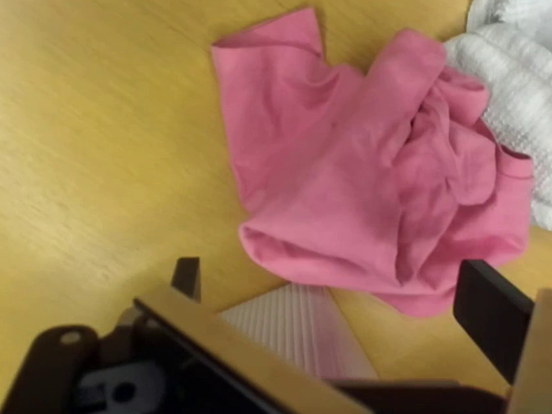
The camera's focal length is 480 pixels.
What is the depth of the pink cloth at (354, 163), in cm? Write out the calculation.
Actual span ≈ 18.2 cm
Edges: (237, 181), (495, 143)
Span in the image = √((495 − 237)² + (181 − 143)²) = 261 px
Depth = focal length × actual span / span in the image = 480 × 18.2 / 261 = 33.5 cm
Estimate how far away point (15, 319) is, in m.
0.46
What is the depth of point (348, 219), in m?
0.31
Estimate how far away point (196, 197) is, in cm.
39.5
